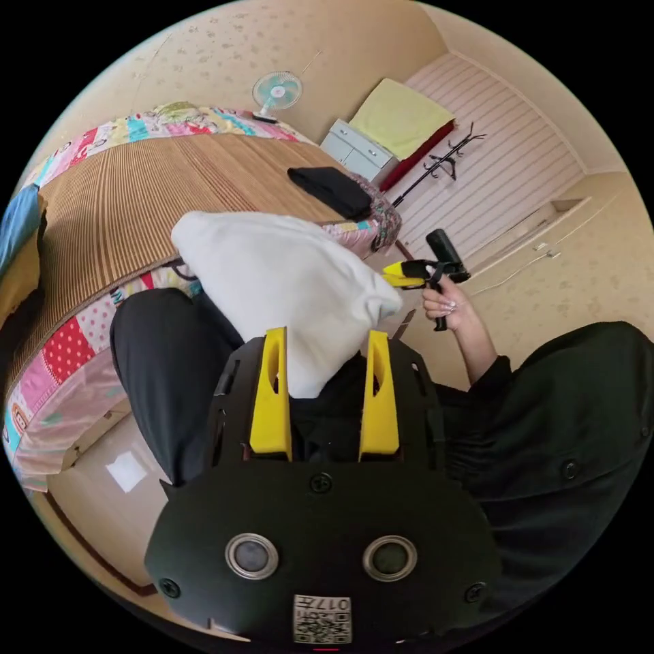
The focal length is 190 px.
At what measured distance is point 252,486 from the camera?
4.3 cm

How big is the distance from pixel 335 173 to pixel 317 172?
0.14 meters

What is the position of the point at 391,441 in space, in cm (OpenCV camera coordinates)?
(2.3, 4.0, 6.3)

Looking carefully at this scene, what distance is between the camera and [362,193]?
0.89m

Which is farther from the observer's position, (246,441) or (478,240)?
(478,240)

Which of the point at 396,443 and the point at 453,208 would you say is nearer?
the point at 396,443

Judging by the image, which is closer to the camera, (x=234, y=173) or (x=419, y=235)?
(x=234, y=173)

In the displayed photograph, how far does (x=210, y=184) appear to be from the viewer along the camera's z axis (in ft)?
1.52

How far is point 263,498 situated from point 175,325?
0.959 ft

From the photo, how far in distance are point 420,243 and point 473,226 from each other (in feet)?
2.81

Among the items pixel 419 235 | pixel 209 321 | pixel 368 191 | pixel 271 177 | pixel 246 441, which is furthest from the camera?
pixel 419 235

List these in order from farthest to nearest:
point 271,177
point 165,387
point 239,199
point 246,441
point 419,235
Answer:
1. point 419,235
2. point 271,177
3. point 239,199
4. point 165,387
5. point 246,441

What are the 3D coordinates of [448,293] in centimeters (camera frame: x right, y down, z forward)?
(24.2, -8.0, 34.3)

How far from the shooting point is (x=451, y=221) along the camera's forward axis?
213.3 cm

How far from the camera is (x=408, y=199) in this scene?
7.404 ft

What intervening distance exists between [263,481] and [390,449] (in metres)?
0.04

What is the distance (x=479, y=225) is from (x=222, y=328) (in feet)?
10.35

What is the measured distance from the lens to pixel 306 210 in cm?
67.0

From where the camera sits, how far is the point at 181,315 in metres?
0.25

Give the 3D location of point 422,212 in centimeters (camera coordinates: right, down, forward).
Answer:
(134.4, -176.4, 228.2)

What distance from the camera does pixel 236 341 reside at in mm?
295

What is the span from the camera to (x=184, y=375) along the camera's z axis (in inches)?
8.23

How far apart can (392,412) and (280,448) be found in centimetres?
4.6
